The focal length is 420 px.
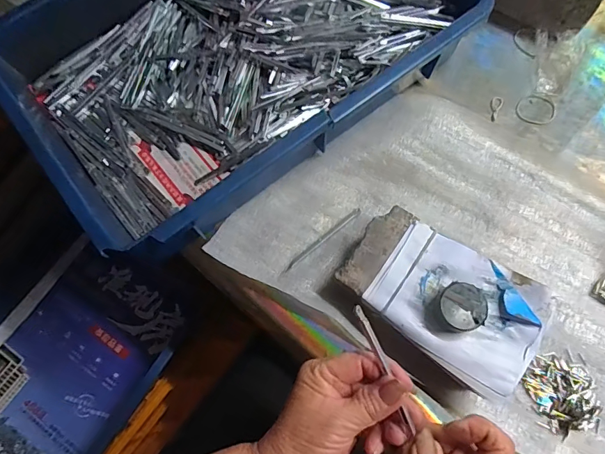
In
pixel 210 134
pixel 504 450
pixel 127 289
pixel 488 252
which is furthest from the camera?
pixel 127 289

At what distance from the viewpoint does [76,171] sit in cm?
41.2

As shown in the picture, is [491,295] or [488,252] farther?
[488,252]

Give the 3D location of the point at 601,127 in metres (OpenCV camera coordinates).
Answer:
(0.314, -0.104, 0.431)

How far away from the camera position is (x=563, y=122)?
17.18 inches

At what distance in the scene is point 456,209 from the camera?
41.5 centimetres

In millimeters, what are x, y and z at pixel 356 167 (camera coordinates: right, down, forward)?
(56, -60, 427)

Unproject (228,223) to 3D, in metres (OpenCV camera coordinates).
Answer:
(-0.072, -0.003, 0.418)

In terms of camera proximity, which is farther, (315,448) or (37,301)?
(37,301)

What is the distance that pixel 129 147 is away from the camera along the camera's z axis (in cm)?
44.2

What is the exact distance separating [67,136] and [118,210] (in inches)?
3.82

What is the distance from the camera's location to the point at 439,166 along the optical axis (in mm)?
418

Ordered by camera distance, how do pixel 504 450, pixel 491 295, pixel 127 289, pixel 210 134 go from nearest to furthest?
1. pixel 504 450
2. pixel 491 295
3. pixel 210 134
4. pixel 127 289

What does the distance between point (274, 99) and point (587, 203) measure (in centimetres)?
32.3

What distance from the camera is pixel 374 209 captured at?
0.42 meters

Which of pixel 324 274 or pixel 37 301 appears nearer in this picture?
pixel 324 274

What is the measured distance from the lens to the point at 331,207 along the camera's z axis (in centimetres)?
42.1

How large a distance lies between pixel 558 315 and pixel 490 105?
226mm

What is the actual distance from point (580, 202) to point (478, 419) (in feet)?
0.86

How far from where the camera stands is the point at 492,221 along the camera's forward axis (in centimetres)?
40.6

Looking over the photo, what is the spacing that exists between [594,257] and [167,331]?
22.29 inches

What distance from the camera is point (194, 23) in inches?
18.49

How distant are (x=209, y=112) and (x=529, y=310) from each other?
355 mm
